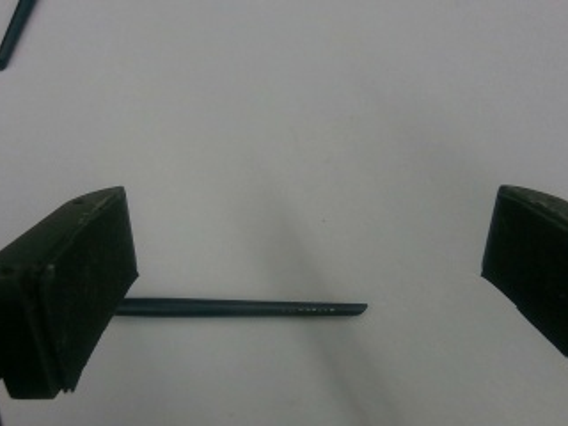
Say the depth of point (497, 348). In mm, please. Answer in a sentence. I'd say 172 millimeters.
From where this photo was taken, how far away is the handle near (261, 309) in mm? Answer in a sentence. I'd estimate 168 millimeters.
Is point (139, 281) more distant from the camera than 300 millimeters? Nope.
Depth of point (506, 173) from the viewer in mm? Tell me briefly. Maybe 203 millimeters.
